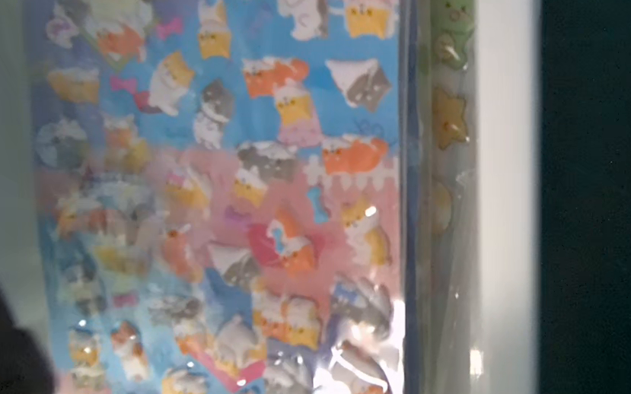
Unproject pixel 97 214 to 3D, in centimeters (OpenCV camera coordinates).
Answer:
(-4.9, 0.4, 14.7)

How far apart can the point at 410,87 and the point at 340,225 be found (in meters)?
0.03

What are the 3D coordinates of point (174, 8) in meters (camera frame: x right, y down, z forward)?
(-0.028, -0.038, 0.125)

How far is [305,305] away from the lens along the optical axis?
121mm

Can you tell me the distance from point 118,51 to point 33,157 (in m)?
0.04

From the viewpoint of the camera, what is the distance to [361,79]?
10.5 cm

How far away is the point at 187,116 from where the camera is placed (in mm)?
129

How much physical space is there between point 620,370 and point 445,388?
4.2 centimetres

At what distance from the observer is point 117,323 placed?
0.15 meters

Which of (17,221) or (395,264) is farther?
(17,221)

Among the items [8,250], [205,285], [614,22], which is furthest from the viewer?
[8,250]

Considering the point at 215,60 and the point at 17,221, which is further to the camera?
the point at 17,221

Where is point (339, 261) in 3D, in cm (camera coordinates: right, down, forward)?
(0.6, 1.3, 11.5)

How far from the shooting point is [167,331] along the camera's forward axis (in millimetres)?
143

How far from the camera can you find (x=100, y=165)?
0.14m

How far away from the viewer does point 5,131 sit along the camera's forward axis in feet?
0.53

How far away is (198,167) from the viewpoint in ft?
0.43

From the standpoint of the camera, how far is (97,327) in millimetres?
153

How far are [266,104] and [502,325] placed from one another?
0.08 metres

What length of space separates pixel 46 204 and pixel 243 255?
0.06 meters

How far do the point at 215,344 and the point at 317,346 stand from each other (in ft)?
0.09

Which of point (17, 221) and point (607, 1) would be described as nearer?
point (607, 1)

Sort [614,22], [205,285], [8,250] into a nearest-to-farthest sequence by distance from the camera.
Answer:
[614,22], [205,285], [8,250]
